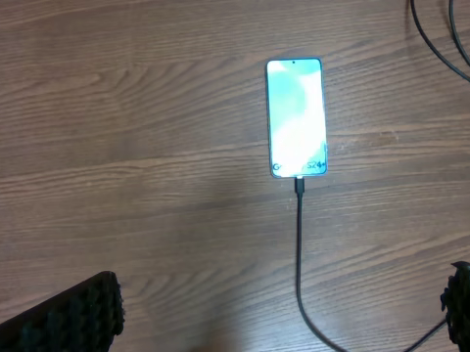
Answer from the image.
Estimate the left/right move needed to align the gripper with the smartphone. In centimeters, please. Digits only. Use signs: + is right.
+2.9
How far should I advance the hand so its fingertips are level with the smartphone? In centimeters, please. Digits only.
35.9
